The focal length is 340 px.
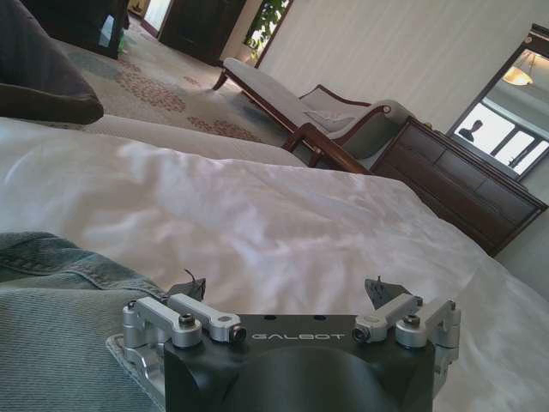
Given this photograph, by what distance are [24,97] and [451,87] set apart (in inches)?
119.94

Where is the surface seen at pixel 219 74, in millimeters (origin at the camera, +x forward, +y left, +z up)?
(4049, 622, 1628)

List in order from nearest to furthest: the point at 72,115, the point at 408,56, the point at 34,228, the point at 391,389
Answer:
1. the point at 391,389
2. the point at 34,228
3. the point at 72,115
4. the point at 408,56

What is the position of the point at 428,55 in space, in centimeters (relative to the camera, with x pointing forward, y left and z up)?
(279.1, -133.5, 129.0)

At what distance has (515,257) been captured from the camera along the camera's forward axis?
2.51m

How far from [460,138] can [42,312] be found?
306.1 cm

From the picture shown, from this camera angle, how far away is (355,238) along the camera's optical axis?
2.074 feet

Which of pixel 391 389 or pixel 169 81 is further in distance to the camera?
pixel 169 81

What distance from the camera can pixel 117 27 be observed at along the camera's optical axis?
2.45 meters

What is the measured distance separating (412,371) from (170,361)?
7.8 centimetres

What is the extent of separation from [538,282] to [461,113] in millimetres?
1404

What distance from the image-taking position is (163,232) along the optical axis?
361 millimetres

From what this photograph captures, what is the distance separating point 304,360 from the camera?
9.7cm

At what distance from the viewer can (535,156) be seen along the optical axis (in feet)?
7.91

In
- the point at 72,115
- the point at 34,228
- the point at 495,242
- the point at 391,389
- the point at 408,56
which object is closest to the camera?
the point at 391,389

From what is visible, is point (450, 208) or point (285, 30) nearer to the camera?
point (450, 208)

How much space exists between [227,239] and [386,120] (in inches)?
97.21

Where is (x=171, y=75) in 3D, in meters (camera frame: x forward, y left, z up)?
(2.978, 0.889, 1.192)

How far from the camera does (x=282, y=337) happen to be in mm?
119

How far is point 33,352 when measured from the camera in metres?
0.17

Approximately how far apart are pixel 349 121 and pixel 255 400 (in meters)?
2.74

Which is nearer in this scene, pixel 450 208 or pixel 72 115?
pixel 72 115

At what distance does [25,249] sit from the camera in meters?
0.23
